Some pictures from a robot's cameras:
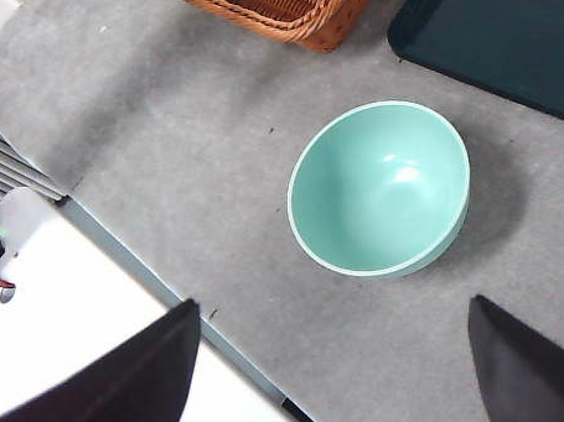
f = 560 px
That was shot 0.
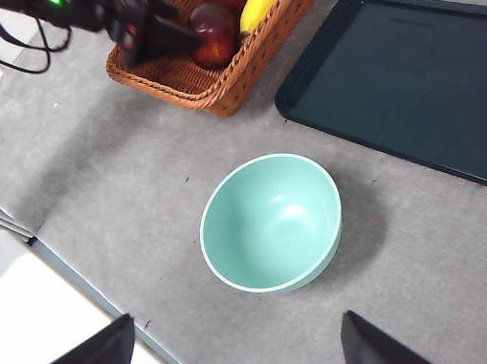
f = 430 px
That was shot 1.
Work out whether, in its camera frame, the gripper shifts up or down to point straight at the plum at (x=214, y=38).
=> Up
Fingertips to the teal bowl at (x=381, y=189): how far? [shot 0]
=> About 27.6 cm
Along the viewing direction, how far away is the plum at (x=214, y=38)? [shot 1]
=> About 45.7 cm
